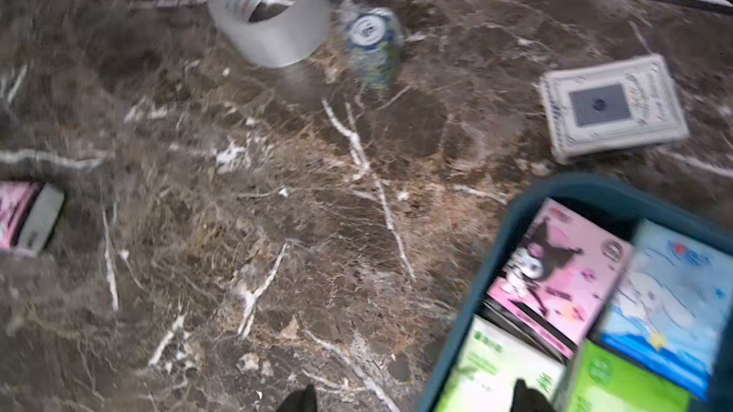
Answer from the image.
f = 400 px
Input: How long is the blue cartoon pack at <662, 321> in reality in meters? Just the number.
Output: 0.07
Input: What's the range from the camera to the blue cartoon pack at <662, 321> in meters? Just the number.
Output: 0.21
